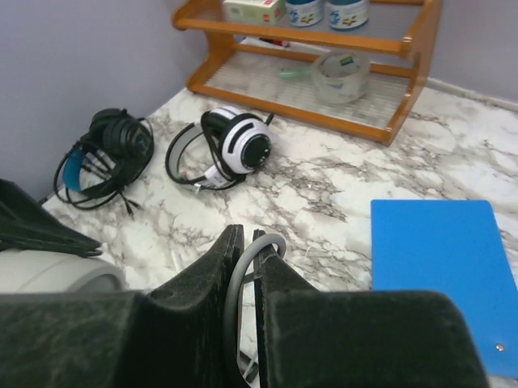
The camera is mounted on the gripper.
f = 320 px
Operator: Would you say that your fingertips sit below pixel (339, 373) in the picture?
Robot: no
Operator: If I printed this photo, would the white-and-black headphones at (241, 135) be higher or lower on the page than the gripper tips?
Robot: higher
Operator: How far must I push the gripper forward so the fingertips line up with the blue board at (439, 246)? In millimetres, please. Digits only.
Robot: 140
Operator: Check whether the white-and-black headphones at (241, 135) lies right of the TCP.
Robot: no
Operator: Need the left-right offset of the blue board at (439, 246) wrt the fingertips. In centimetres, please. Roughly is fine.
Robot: 25 to the right
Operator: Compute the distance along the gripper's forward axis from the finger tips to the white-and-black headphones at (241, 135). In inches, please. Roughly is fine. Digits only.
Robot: 13
